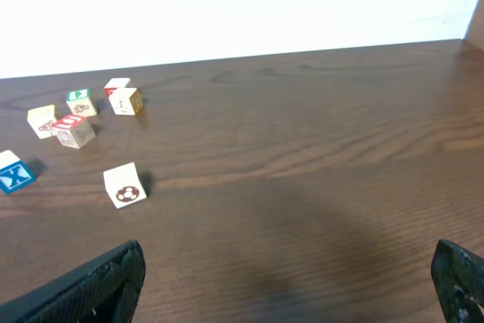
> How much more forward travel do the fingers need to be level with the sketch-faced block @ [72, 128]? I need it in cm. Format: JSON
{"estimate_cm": 26.6}
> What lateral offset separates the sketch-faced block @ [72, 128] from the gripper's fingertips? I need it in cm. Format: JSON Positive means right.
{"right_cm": -26.3}
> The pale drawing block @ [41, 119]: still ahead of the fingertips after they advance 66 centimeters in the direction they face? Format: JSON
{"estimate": false}
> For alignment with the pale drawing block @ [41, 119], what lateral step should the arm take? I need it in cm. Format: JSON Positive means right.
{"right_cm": -31.5}
